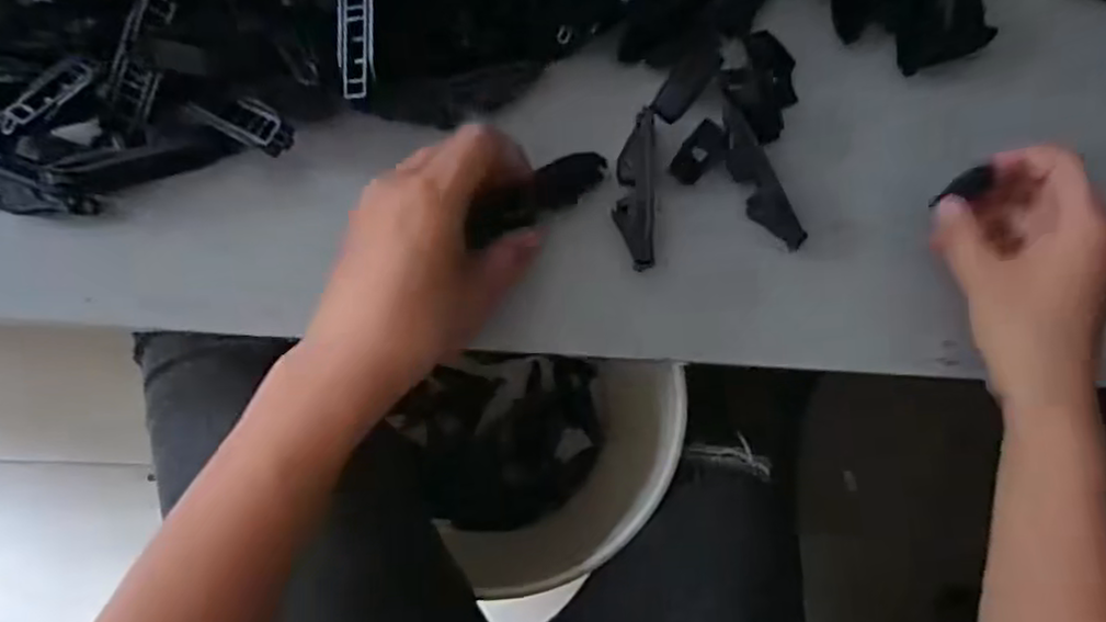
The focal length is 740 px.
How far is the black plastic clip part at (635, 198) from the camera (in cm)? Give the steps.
Opposite edges: (641, 110), (638, 271)
True size ≈ 8.1 cm
Size in the image = √((641 − 638)² + (271 − 110)²) = 161 px
Distance from the camera = focal length × true size / size in the image = 740 × 8.1 / 161 = 37.2 cm
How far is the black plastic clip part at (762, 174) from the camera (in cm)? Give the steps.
Opposite edges: (723, 94), (799, 248)
True size ≈ 8.8 cm
Size in the image = √((799 − 723)² + (248 − 94)²) = 172 px
Distance from the camera = focal length × true size / size in the image = 740 × 8.8 / 172 = 37.9 cm
